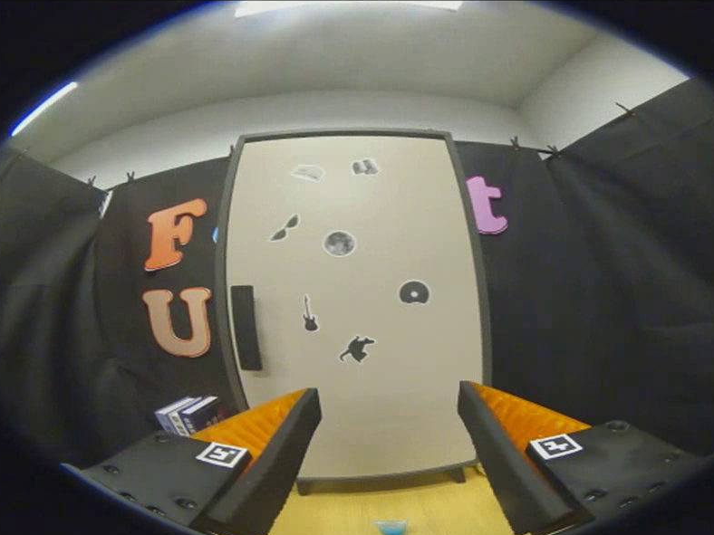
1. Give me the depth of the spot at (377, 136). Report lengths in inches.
The camera is 19 inches from the spot at (377, 136).
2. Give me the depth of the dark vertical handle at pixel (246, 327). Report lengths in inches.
The camera is 15 inches from the dark vertical handle at pixel (246, 327).
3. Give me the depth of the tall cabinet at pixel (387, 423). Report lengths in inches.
The camera is 16 inches from the tall cabinet at pixel (387, 423).
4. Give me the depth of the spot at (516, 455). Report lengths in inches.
The camera is 3 inches from the spot at (516, 455).
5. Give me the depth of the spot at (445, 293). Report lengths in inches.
The camera is 17 inches from the spot at (445, 293).
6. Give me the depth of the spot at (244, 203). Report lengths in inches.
The camera is 17 inches from the spot at (244, 203).
